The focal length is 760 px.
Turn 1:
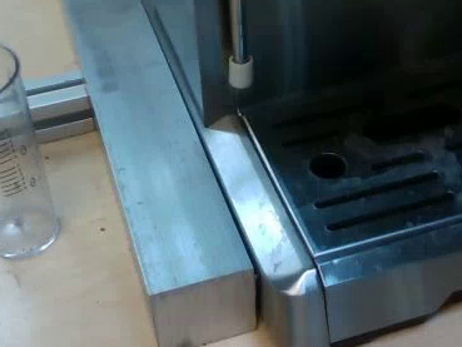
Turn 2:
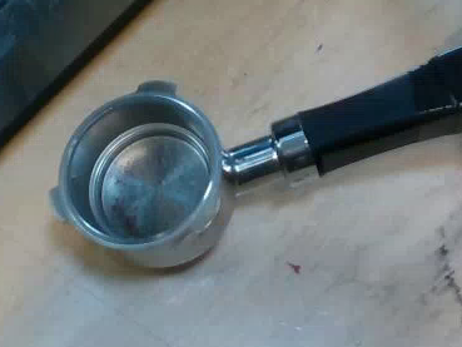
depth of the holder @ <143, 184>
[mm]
291 mm
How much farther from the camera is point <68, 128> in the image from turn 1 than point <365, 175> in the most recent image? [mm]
184 mm
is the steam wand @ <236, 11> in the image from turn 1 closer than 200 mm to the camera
no
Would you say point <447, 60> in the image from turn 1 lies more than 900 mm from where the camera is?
no
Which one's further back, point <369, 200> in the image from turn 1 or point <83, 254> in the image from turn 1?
point <83, 254> in the image from turn 1
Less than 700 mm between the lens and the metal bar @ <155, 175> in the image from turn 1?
yes
